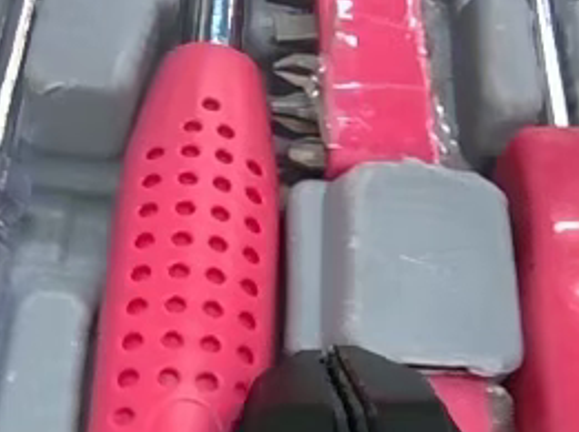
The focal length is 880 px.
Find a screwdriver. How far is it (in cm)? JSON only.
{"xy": [187, 302], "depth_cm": 10.3}
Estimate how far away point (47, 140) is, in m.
0.121
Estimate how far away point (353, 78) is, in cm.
12.8
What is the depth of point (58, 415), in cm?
9.7
